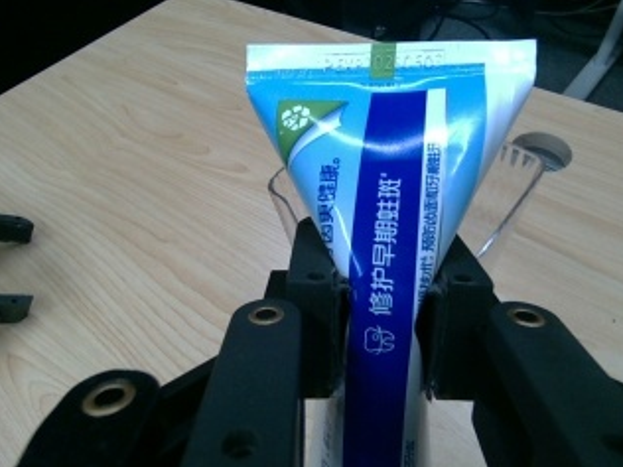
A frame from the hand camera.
**Tell me how far into the scene the spot at (158,274) sits, measured from the camera.**
roughly 0.330 m

**Say the depth of the spot at (93,28).**
roughly 1.050 m

**Not the pixel distance, the real one: how far is the spot at (40,257) from the spot at (361,69)?**
roughly 0.361 m

**Is the spot at (484,316) more remote from the camera than the spot at (40,257)?**
no

**From the viewpoint of this shot, is the spot at (620,164) under 0.2 m away?**
no

**I'd like to know the distance between the spot at (620,164) and the spot at (484,316).**
roughly 0.349 m

**Need depth of the spot at (361,69) from the camera.**
roughly 0.082 m

**what depth is the spot at (395,144) at**
roughly 0.079 m

